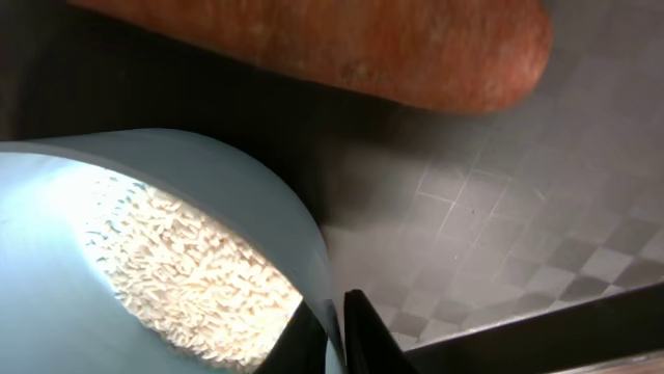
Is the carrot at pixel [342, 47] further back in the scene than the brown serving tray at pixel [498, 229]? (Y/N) N
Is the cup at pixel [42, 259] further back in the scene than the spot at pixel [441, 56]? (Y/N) Y
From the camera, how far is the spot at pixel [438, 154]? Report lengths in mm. The camera is 100 mm from the spot at pixel [438, 154].
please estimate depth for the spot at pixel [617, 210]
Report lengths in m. That's 0.102 m.
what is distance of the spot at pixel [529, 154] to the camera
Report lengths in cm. The spot at pixel [529, 154] sits about 9.7 cm away.
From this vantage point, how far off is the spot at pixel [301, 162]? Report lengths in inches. Close to 4.2 in.
